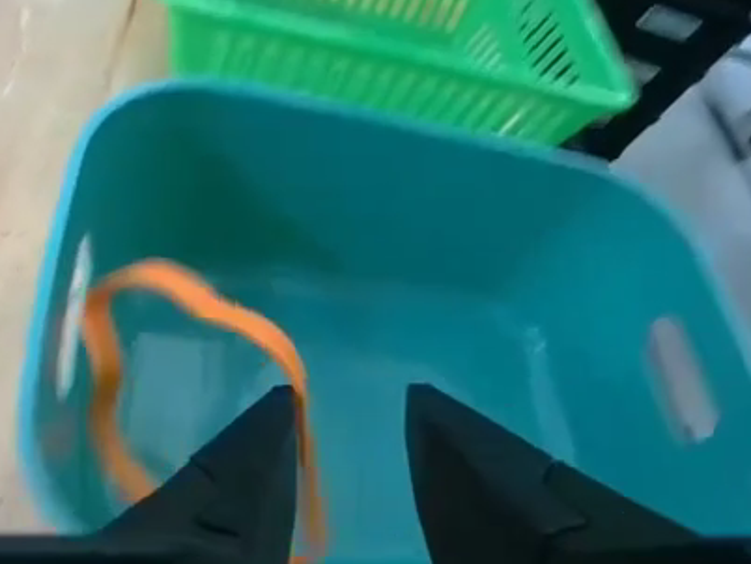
Operator: Given the wrist camera frame, should the end effector be moved up or down to point directly at the teal tray @ (744, 426)? Format: JSON
Robot: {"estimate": "down"}
Operator: How far must the end effector move forward until its tips are level with the teal tray @ (744, 426), in inches? Format: JSON
Robot: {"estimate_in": 0.7}
Operator: how far is the teal tray @ (744, 426) off the gripper centerline, left or right, in inches? Format: JSON Count right as positive.
Robot: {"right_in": 3.4}
